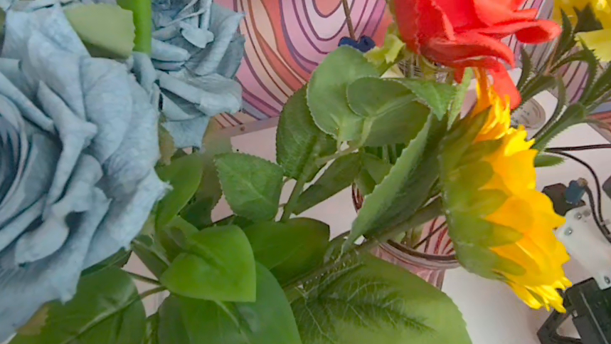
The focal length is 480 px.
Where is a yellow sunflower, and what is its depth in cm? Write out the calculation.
Location: (503, 219)
Endpoints: (447, 223), (536, 185)
Span in pixels = √((536 - 447)² + (223 - 185)²) = 97 px
Real span ≈ 3.7 cm
Distance from the camera = focal length · real span / span in pixels = 480 · 3.7 / 97 = 18.3 cm
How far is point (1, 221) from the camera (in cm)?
13.0
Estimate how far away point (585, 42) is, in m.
0.263
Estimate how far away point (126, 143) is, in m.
0.154
